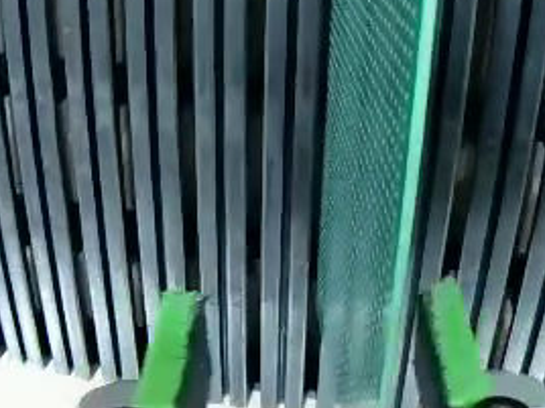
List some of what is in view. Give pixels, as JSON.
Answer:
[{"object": "PCB", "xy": [389, 137]}]

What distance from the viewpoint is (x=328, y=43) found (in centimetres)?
15.3

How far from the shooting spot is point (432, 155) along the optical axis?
0.527ft

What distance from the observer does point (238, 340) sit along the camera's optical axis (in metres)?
0.194

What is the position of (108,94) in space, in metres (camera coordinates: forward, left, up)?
(0.167, 0.038, 0.025)

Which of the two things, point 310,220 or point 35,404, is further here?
point 35,404

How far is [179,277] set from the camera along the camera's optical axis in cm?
18.7

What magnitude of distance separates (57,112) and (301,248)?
0.068 metres

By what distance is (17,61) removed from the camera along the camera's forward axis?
0.167 metres

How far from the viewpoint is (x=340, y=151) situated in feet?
0.488

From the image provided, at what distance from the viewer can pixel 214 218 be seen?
177 mm

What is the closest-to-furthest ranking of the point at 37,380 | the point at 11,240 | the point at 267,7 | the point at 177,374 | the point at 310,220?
the point at 177,374 → the point at 267,7 → the point at 310,220 → the point at 11,240 → the point at 37,380

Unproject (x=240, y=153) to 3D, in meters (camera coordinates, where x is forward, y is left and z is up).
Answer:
(0.166, 0.007, 0.011)

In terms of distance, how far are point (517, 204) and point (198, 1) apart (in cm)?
8.3

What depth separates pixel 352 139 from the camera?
0.138 m

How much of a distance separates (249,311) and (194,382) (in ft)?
0.196

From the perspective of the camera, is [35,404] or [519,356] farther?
[35,404]

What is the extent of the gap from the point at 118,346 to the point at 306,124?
0.301 feet
